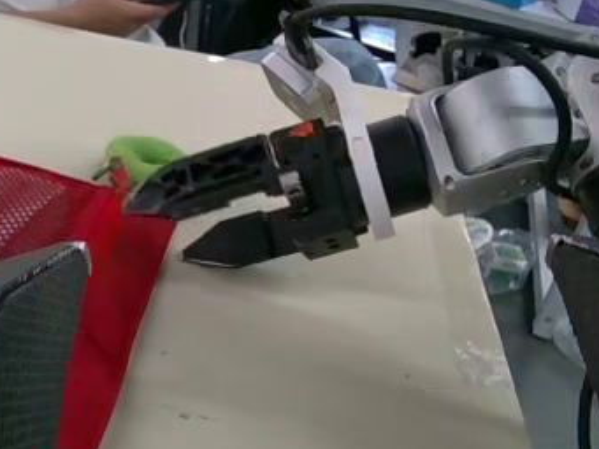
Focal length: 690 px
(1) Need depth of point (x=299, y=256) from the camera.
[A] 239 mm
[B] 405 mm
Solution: B
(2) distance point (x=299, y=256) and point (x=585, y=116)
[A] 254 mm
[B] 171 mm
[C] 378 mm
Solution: B
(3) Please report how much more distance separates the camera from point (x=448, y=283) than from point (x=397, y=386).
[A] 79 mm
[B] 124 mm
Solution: A
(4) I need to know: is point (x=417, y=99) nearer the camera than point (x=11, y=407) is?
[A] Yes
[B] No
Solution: B
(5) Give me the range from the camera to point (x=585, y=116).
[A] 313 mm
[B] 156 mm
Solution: A
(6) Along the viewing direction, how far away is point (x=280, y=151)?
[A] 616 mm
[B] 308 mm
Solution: B
